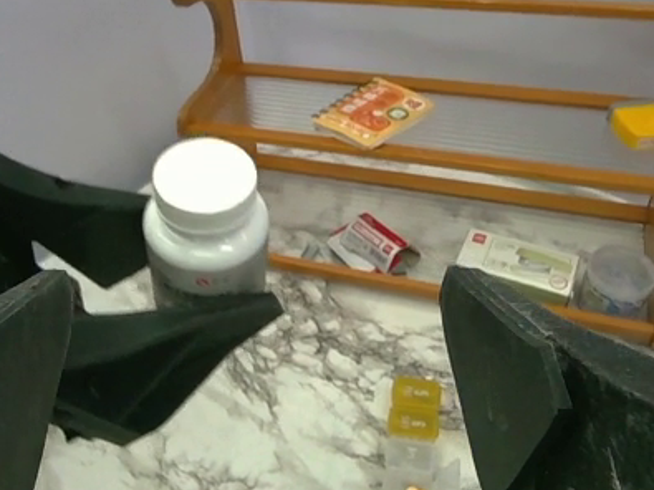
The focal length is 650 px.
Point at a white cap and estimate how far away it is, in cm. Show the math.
Pixel: (204, 179)
Opposite edges: (153, 185), (255, 185)
Span in pixels = 255 - 153 = 102 px
True span ≈ 3.8 cm
Distance = focal length · true span / span in pixels = 650 · 3.8 / 102 = 24.2 cm
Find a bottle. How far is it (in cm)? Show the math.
Pixel: (204, 214)
Opposite edges: (192, 140), (217, 294)
Span in pixels = √((217 - 192)² + (294 - 140)²) = 156 px
True span ≈ 6.1 cm
Distance = focal length · true span / span in pixels = 650 · 6.1 / 156 = 25.4 cm
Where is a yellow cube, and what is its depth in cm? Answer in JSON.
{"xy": [641, 123], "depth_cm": 57.7}
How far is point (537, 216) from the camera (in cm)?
74.2
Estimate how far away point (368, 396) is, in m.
0.593
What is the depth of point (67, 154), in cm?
80.8
